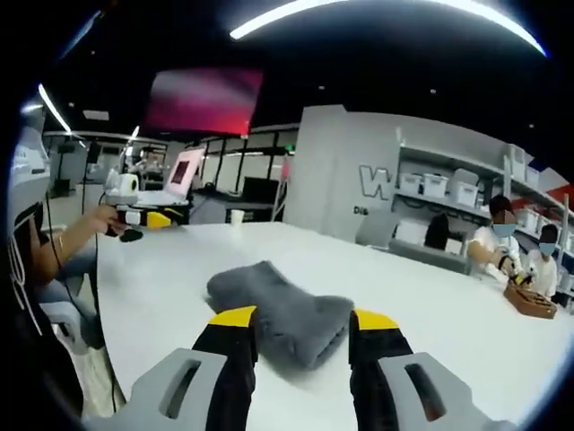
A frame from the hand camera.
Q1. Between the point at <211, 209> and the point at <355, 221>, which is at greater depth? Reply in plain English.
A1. the point at <355, 221>

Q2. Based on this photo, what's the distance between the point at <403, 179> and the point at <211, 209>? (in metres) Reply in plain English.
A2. Estimated: 2.50 m.

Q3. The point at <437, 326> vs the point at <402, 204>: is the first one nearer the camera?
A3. Yes

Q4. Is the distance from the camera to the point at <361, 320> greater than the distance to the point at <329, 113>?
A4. No

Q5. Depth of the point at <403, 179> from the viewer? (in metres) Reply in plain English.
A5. I'd say 2.02 m.

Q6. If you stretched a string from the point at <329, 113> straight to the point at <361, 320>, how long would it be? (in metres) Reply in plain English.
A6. It comes to 3.26 m.

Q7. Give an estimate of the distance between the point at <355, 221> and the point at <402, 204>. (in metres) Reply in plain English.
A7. ~0.77 m

